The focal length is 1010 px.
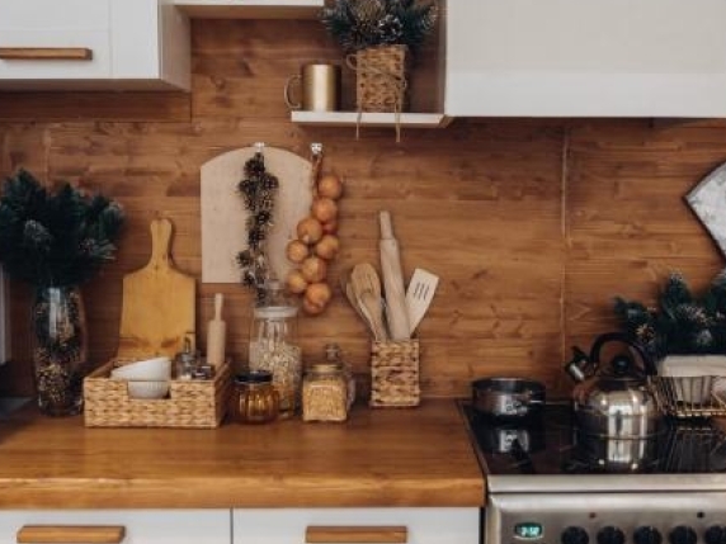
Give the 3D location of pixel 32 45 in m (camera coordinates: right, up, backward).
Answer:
(-0.70, 0.48, -2.16)

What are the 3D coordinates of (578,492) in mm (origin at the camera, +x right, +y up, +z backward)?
(414, -425, -1933)

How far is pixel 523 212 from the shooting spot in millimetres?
2576

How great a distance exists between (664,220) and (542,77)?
0.74 metres

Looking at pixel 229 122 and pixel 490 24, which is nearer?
pixel 490 24

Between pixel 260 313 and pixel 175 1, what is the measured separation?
29.7 inches

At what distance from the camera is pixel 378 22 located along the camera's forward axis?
2.27 m

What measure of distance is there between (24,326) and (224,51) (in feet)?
2.83

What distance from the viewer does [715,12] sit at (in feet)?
6.86

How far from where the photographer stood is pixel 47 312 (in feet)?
7.87

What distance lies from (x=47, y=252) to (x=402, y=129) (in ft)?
2.97

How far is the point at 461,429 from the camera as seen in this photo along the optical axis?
2.28 meters

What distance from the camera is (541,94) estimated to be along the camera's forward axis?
2.03 m

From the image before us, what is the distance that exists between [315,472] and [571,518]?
50 centimetres

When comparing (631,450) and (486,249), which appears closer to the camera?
(631,450)

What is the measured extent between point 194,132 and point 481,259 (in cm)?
80

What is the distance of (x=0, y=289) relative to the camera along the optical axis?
8.30ft

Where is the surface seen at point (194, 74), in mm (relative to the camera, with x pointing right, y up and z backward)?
(-420, 496, -2538)

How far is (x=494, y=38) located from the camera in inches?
81.0

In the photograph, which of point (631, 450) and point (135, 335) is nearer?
point (631, 450)

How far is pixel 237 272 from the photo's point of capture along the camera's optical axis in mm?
2579
